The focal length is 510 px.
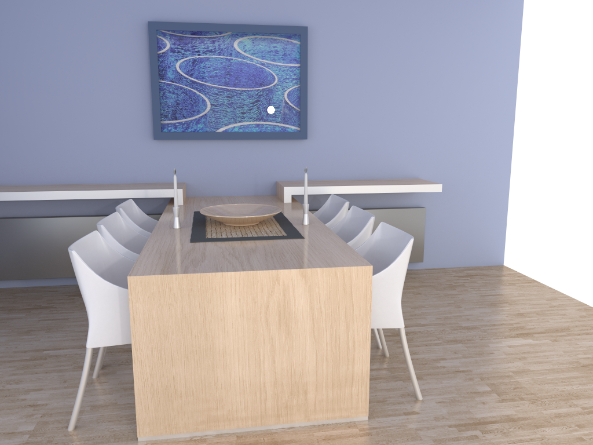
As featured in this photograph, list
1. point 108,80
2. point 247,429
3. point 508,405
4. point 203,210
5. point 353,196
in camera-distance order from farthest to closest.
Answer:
1. point 353,196
2. point 108,80
3. point 203,210
4. point 508,405
5. point 247,429

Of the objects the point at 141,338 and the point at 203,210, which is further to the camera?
the point at 203,210

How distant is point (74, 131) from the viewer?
4077mm

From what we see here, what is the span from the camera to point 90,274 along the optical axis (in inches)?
84.8

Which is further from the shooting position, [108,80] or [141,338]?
[108,80]

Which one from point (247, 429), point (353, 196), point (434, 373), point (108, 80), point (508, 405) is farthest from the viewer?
point (353, 196)

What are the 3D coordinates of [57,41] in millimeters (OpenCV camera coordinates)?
(-1833, -1388, 3940)

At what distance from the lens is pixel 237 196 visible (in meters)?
4.33

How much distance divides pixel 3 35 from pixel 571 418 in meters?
4.43

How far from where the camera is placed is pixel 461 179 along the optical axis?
15.4 feet

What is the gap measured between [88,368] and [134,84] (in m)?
2.57

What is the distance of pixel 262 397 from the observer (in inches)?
86.9

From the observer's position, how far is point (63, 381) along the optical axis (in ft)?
8.72

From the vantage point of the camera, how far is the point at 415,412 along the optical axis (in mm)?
2376

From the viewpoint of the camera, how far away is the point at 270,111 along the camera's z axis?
13.9 feet

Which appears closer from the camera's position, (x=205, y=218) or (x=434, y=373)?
(x=434, y=373)

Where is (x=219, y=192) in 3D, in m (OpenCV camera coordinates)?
(-0.65, -0.25, 4.35)

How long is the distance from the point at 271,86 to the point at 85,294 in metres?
2.56

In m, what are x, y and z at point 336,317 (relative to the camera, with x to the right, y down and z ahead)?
(0.17, 0.41, 2.20)

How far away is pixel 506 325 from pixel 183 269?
91.4 inches

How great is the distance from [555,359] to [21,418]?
2778 mm

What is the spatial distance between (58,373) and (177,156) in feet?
6.67

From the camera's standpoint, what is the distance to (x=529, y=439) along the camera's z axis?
7.12 ft
